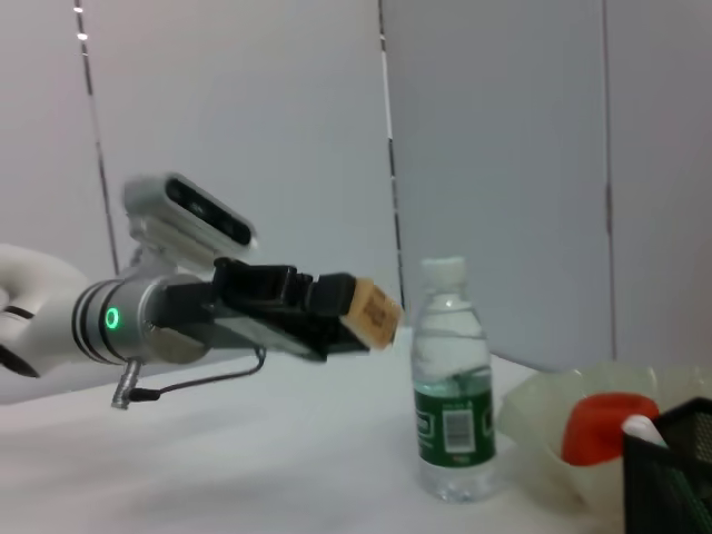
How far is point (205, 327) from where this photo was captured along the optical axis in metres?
0.417

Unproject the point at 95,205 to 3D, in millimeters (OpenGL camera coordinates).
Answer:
(-338, 80, -856)

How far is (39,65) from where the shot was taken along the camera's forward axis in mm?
810

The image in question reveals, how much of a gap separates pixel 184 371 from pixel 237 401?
0.163 metres

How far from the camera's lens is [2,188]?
812 mm

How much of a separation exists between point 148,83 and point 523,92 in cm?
46.5

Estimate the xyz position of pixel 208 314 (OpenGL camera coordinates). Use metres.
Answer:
(-0.093, -0.027, -0.404)

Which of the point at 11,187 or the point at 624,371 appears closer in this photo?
the point at 624,371

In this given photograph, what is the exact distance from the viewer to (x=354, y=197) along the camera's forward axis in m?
0.992

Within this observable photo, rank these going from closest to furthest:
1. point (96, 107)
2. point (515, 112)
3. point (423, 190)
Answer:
1. point (515, 112)
2. point (96, 107)
3. point (423, 190)

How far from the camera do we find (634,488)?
334 mm

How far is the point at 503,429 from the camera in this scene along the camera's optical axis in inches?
19.84

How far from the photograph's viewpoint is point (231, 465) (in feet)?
1.953

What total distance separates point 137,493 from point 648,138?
1.764ft

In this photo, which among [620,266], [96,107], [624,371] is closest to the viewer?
[624,371]

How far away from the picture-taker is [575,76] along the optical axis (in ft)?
2.217

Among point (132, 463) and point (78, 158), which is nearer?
point (132, 463)

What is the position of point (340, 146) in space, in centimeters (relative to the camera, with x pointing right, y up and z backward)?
(-3.2, 17.8, -97.4)

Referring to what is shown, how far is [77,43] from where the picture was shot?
82.4 centimetres

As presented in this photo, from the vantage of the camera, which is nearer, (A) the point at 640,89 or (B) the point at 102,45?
(A) the point at 640,89

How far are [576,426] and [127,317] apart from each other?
0.326 meters

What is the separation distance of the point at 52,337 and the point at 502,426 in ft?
1.095

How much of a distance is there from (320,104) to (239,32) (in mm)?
142
